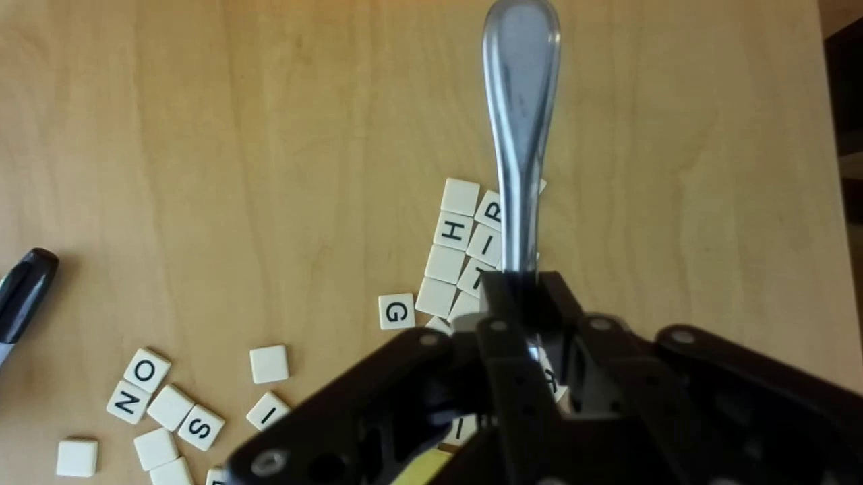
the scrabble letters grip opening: 0.02 meters
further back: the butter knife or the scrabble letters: the scrabble letters
